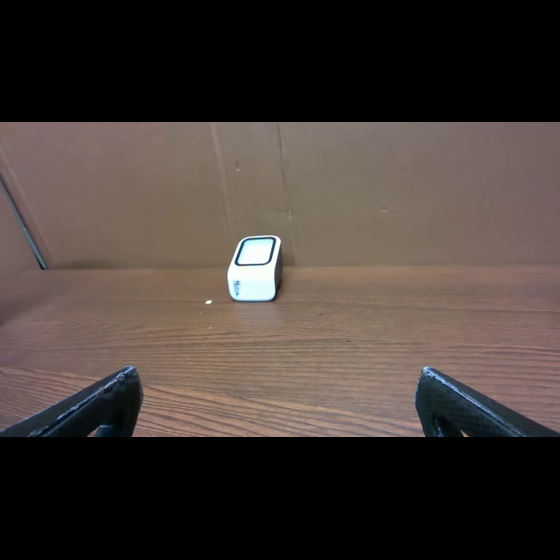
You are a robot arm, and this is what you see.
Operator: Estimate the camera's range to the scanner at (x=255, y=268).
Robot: 51.4 cm.
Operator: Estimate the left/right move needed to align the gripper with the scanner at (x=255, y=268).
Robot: 4.3 cm to the left.
